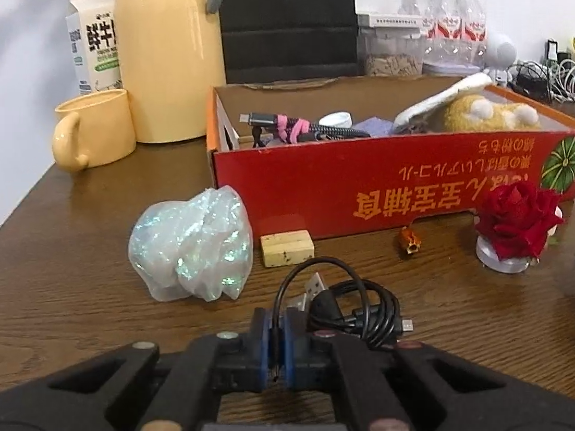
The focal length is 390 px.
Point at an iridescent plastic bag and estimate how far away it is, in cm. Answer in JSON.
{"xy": [188, 248], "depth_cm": 18.2}
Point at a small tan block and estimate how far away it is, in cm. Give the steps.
Position in the image: (289, 248)
Edges: (263, 252), (313, 245)
Size in pixels = sqrt((313 - 263)**2 + (252 - 245)**2) = 50 px
Actual size ~ 3.1 cm
Depth = focal length * actual size / size in pixels = 390 * 3.1 / 50 = 24.2 cm
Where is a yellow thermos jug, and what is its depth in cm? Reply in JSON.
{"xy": [168, 1], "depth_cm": 39.1}
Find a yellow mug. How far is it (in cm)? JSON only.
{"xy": [95, 133], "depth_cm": 41.0}
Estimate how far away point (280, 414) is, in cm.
15.2
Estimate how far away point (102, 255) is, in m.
0.267
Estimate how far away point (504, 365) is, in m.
0.158
